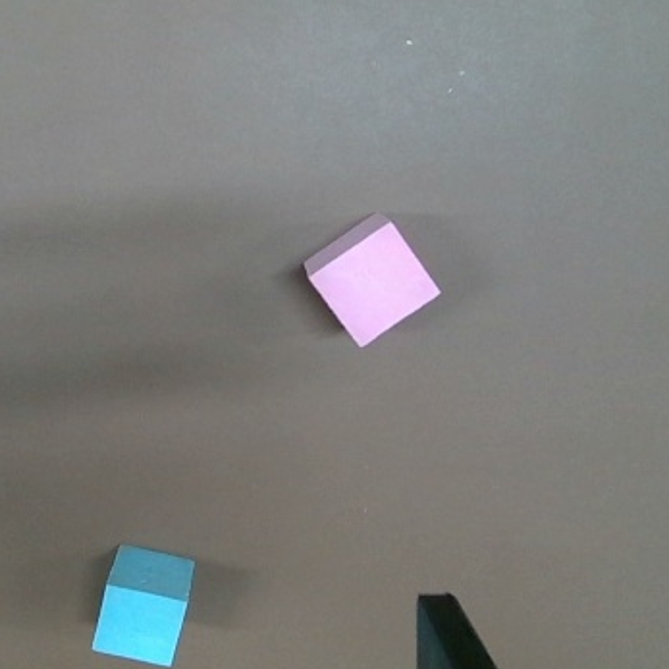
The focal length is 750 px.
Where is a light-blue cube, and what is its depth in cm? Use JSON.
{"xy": [145, 604], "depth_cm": 54.7}
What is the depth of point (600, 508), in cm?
57.9
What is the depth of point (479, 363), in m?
0.55
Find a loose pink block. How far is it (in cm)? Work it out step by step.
Location: (373, 280)
Endpoints: (329, 307), (412, 250)
Span in the image = √((412 - 329)² + (307 - 250)²) = 101 px
Real span ≈ 6.3 cm
Depth = focal length · real span / span in the image = 750 · 6.3 / 101 = 46.8 cm
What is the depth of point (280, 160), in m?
0.52
